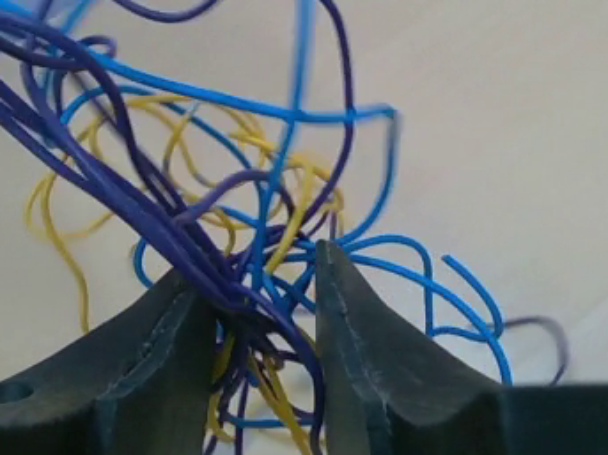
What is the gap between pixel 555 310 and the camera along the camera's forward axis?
273mm

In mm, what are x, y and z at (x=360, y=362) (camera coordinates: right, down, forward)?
(7, 16, 87)

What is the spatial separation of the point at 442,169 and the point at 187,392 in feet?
0.815

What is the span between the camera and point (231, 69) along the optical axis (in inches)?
17.75

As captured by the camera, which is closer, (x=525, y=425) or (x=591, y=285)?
(x=525, y=425)

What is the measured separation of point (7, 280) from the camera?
0.409 meters

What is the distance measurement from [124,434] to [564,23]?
1.154 ft

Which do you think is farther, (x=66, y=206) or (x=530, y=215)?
(x=66, y=206)

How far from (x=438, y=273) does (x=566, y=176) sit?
0.071 meters

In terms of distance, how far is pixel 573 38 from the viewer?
0.353 metres

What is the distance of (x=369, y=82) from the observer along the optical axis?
0.392 meters

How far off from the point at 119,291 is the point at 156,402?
29.4cm

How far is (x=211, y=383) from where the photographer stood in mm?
135

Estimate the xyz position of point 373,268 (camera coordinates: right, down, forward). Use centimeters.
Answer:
(3.1, 1.8, 31.5)

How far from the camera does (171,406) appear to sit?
9.4 cm

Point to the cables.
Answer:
(252, 220)

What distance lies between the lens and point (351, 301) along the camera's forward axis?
0.109 m
